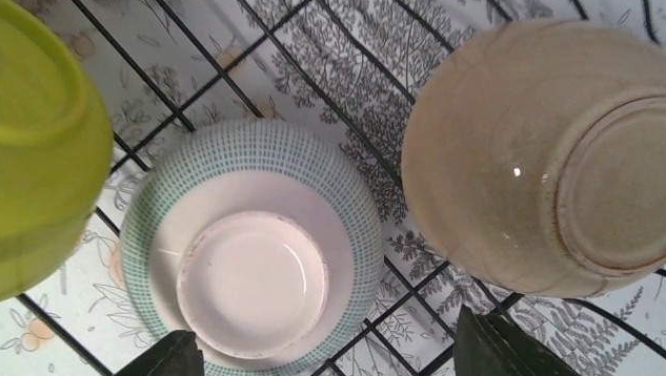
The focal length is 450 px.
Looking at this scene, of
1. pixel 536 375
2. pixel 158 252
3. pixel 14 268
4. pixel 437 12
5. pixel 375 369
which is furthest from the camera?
pixel 375 369

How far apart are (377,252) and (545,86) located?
0.082 metres

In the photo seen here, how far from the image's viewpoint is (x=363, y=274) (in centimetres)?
16.8

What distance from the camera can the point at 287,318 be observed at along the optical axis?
0.477ft

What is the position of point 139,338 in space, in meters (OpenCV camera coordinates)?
(-0.099, 0.077, 0.226)

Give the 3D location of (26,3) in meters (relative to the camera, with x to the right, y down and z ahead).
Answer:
(-0.140, -0.084, 0.200)

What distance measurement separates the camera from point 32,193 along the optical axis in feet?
0.399

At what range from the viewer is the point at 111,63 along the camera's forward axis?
20.7 cm

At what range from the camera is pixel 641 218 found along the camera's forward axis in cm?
14.6

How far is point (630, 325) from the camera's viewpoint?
0.838ft

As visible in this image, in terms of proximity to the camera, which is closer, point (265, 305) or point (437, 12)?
point (265, 305)

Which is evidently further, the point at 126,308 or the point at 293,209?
the point at 126,308

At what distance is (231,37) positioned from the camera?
0.695ft

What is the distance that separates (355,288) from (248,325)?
4.2 centimetres

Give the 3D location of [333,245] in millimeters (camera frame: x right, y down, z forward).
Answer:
(0, 20, 155)

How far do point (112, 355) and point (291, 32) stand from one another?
186 mm

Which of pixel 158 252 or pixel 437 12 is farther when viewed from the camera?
pixel 437 12

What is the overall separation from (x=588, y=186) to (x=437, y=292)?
4.58 inches

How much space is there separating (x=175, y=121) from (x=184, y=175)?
6.8 centimetres

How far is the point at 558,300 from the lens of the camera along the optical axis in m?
0.249

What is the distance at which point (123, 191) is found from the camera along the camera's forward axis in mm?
216

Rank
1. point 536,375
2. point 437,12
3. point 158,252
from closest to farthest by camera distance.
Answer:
point 536,375 < point 158,252 < point 437,12
